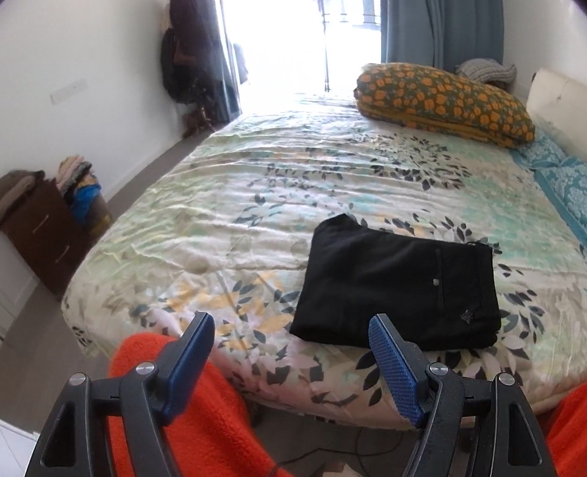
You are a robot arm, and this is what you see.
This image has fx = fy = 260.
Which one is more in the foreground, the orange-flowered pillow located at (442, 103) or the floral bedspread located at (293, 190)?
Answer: The floral bedspread is nearer the lens.
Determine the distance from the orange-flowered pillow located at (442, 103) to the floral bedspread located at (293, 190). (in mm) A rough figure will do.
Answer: About 849 mm, straight-line.
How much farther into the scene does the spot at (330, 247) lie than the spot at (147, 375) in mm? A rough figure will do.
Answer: My estimate is 354 mm.
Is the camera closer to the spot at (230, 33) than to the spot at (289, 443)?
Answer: no
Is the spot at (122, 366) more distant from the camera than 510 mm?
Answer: no
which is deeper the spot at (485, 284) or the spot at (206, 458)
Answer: The spot at (485, 284), it's more distant.
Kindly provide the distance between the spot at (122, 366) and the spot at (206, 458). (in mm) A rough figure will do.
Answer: Straight line: 147 mm.
